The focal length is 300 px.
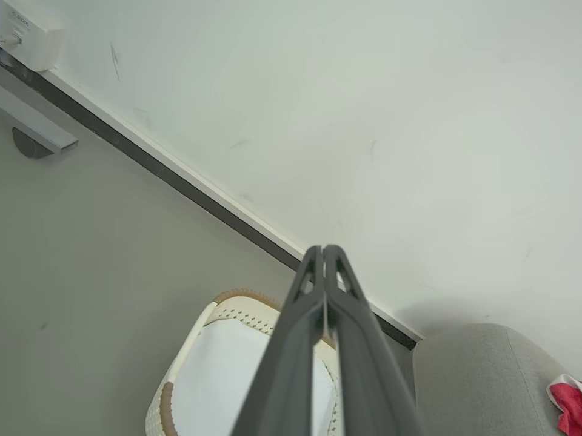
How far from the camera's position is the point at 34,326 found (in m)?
0.416

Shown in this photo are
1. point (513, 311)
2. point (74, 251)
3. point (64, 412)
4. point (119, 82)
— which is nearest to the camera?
point (64, 412)

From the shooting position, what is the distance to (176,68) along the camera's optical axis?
56.3cm

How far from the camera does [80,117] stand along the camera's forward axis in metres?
0.653

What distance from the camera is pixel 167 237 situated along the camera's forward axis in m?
0.629

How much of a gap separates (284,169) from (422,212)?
0.307 metres

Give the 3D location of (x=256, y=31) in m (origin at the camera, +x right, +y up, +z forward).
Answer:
(-0.056, 0.307, 0.500)

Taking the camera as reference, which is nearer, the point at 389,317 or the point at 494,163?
the point at 494,163

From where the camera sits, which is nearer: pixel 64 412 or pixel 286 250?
pixel 64 412

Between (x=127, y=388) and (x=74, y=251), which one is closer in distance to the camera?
(x=127, y=388)

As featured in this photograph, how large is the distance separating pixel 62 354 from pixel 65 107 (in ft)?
1.645

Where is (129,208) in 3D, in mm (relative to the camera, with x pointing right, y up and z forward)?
(-322, 19, 618)

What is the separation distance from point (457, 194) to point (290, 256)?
0.415 metres

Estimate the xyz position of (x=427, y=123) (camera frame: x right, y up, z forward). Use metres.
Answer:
(0.244, 0.170, 0.513)

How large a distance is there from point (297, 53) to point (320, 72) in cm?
4.8

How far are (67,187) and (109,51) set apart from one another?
0.263 meters

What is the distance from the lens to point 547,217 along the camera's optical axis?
55.1 centimetres

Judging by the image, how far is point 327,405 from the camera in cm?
49.1

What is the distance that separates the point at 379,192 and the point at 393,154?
8.5 centimetres

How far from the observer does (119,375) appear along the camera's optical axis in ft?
1.427

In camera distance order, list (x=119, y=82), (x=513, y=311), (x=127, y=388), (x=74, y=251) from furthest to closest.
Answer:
(x=513, y=311) > (x=119, y=82) > (x=74, y=251) > (x=127, y=388)

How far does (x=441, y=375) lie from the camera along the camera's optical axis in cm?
58.8

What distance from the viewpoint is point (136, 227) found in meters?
0.603
